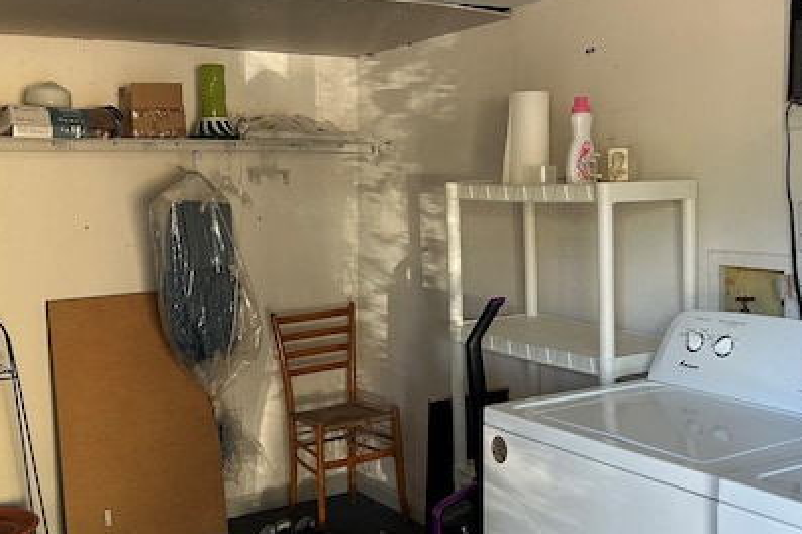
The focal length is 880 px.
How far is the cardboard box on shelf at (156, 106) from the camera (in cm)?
338.3
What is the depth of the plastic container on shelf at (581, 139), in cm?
242.6
